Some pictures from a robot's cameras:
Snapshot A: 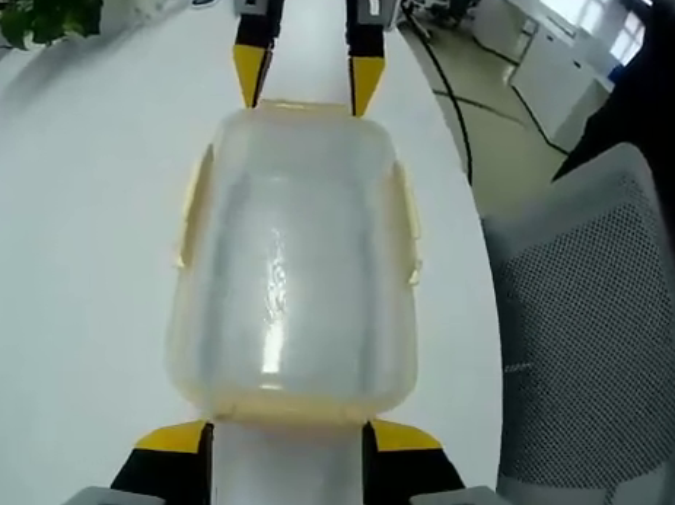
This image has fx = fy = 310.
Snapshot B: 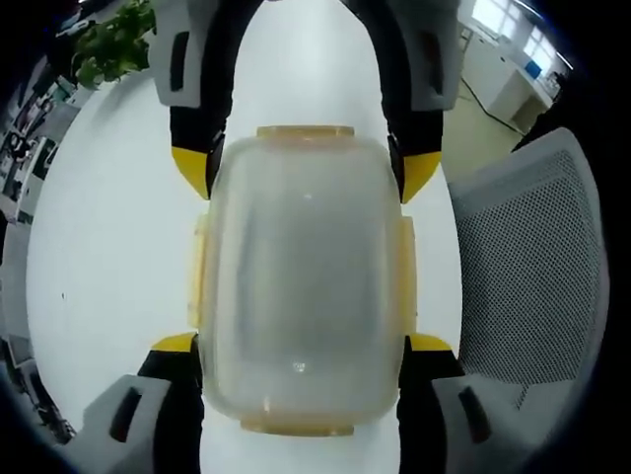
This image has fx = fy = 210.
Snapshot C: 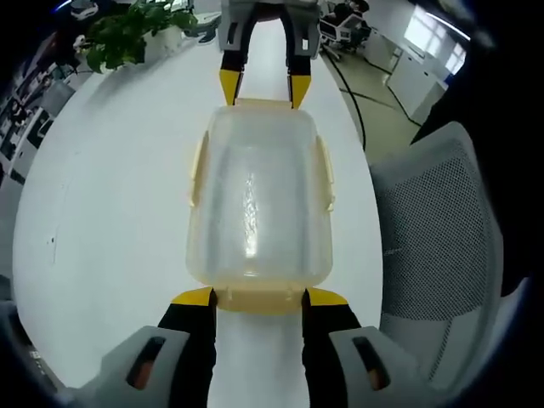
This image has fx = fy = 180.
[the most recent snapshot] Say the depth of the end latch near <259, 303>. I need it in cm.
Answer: 10.3
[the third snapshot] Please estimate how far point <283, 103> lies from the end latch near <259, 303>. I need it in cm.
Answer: 18.8
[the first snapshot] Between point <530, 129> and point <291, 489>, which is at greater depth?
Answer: point <530, 129>
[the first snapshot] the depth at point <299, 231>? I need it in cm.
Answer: 19.9
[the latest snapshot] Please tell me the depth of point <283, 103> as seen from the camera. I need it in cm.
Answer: 17.3
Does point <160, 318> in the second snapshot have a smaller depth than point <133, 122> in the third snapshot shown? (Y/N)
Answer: Y
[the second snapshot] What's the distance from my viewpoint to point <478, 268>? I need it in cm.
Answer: 18.0
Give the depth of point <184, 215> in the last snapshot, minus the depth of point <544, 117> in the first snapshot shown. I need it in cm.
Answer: -175.9
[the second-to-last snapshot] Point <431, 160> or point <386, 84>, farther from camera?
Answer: point <431, 160>
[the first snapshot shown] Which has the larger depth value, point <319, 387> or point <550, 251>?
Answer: point <550, 251>
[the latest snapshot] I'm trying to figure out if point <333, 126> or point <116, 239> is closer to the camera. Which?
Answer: point <116, 239>
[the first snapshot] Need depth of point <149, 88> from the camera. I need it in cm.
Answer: 29.0
